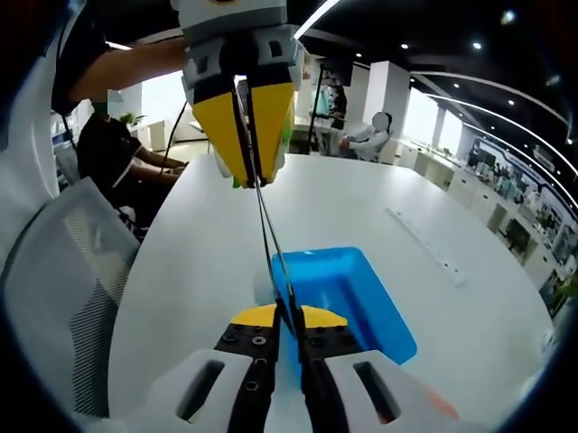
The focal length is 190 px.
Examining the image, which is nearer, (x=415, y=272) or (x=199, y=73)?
(x=199, y=73)

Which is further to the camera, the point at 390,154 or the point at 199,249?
the point at 390,154

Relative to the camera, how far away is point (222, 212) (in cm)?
38.0

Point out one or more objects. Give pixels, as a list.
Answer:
- tweezers (268, 221)

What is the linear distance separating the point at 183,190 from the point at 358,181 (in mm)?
548

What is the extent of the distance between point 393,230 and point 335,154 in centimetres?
204.0

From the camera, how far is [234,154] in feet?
0.240

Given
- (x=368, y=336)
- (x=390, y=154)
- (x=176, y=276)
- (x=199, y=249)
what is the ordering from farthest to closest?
(x=390, y=154), (x=199, y=249), (x=176, y=276), (x=368, y=336)

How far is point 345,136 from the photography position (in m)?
2.133

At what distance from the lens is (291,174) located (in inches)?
23.49

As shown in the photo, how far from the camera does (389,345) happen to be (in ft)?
0.539

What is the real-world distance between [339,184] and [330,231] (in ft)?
0.844

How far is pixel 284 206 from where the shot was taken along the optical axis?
1.402ft

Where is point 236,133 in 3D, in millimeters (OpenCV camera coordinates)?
(-23, -36, 73)

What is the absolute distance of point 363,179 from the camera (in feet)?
2.141

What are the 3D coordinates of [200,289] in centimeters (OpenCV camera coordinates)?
(-12.0, 9.3, 22.5)

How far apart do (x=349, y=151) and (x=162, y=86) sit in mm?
4177

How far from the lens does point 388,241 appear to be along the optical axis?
0.361 meters
